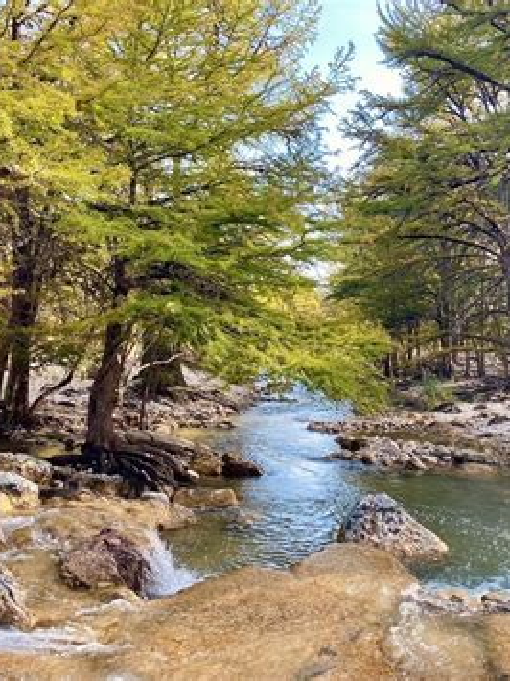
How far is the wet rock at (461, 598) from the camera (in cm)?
516.0
